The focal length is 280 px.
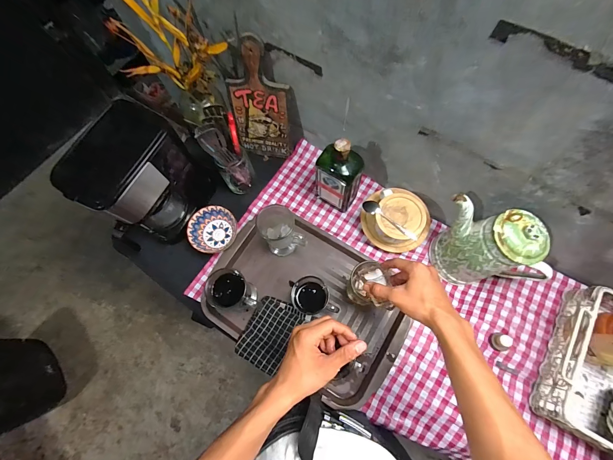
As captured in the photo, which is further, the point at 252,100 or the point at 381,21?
the point at 252,100

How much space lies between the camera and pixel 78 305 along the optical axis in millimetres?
1252

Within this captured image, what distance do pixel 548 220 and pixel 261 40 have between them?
0.60 m

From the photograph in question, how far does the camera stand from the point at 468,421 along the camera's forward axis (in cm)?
30.6

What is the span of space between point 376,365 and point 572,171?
0.47 metres

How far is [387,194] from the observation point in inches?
23.94

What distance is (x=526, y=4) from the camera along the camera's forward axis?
0.943 feet

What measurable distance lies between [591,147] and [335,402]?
1.881ft

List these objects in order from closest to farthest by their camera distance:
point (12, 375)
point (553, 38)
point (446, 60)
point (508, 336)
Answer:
point (553, 38)
point (446, 60)
point (508, 336)
point (12, 375)

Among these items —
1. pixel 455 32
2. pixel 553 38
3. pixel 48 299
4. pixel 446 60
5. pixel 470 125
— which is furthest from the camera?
pixel 48 299

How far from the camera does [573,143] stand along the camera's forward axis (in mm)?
372

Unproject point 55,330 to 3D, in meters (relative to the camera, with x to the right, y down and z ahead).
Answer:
(-1.101, 0.443, 1.249)

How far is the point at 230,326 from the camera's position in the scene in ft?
2.02

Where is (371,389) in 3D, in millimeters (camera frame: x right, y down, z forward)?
(131, 319, 569)

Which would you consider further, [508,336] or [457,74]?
[508,336]

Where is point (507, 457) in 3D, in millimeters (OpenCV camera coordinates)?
(189, 213, 267)

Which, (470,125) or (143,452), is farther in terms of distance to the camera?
(143,452)

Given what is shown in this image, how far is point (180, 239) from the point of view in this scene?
26.35 inches

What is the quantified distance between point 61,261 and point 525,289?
1.76 metres

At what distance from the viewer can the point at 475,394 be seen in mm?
307

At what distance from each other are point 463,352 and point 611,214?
334mm

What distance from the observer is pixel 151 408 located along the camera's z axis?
1.16 m

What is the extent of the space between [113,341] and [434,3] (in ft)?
4.98
